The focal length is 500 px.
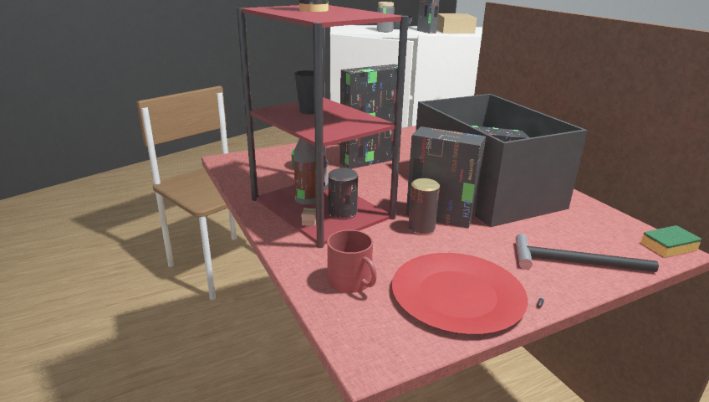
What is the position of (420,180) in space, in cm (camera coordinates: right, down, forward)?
(15.8, -4.9, 118.8)

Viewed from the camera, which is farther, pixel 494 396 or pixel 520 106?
pixel 494 396

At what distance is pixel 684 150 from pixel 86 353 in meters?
2.179

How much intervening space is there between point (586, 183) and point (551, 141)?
1.721 feet

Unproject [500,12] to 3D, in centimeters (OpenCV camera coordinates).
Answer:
(53.5, -68.9, 183.6)

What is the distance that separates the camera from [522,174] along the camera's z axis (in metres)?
1.211

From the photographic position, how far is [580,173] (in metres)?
1.650

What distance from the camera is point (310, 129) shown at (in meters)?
1.121

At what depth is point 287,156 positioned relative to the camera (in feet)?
5.395

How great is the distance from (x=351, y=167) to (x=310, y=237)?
0.438 metres

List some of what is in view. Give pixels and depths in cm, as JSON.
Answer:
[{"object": "can", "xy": [423, 206], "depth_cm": 116.4}, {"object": "sponge", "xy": [670, 241], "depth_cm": 113.3}, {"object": "mug", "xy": [350, 265], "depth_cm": 96.2}, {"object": "plate", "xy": [460, 293], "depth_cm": 99.0}]

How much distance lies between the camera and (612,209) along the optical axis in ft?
4.400

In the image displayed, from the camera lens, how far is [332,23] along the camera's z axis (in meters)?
0.951

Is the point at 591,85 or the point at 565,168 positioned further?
the point at 591,85

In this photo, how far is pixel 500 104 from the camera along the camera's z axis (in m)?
1.506

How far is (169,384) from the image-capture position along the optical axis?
72.94 inches

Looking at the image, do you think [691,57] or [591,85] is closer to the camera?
[691,57]

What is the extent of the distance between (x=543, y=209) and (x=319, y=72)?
0.705 metres
